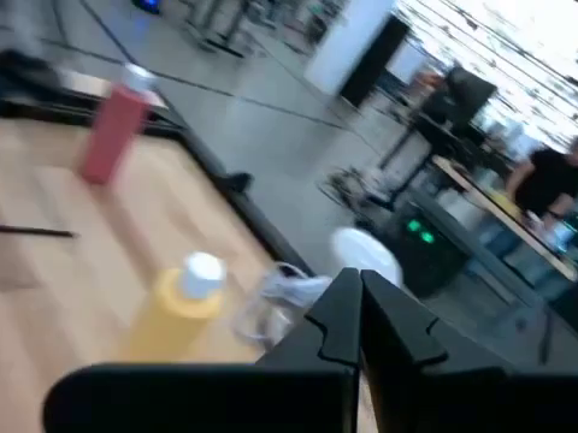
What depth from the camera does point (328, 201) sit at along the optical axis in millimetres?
3358

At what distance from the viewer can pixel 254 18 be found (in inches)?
209.63

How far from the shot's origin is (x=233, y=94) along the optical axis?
13.233 feet

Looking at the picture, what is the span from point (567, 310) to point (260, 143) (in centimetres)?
260.7

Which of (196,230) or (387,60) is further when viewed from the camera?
(387,60)

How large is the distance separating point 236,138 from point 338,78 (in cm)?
213.0

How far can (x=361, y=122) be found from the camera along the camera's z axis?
15.625 ft

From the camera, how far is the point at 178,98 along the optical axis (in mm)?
3227

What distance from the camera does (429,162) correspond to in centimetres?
326.3

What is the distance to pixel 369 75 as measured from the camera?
15.168 ft

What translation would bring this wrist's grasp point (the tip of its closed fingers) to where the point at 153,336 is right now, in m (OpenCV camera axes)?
(-0.118, 0.069, 0.188)

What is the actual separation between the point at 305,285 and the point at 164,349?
0.287 m

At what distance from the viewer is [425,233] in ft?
8.939

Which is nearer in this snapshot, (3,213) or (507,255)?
(3,213)

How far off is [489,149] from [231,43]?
343.6 cm

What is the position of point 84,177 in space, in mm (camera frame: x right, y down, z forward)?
(-269, -52, 543)

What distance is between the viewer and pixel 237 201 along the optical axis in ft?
2.266

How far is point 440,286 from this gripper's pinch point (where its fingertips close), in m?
2.876

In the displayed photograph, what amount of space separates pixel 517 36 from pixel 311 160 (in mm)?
2485

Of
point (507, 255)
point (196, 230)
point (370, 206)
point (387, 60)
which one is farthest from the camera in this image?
point (387, 60)

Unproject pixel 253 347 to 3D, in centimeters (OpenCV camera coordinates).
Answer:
(-4.2, 15.8, 47.7)

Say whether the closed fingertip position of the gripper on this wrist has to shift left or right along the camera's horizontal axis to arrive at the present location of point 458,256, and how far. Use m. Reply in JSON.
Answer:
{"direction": "right", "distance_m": 1.146}

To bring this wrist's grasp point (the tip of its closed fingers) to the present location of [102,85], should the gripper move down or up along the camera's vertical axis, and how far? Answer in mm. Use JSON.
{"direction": "up", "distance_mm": 264}

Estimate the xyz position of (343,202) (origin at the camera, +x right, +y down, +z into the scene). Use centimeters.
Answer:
(50.0, -12.5, 350.5)

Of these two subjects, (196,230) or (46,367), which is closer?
(46,367)

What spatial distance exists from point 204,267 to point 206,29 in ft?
16.900

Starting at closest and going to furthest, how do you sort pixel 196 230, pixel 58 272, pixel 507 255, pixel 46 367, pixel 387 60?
pixel 46 367 < pixel 58 272 < pixel 196 230 < pixel 507 255 < pixel 387 60
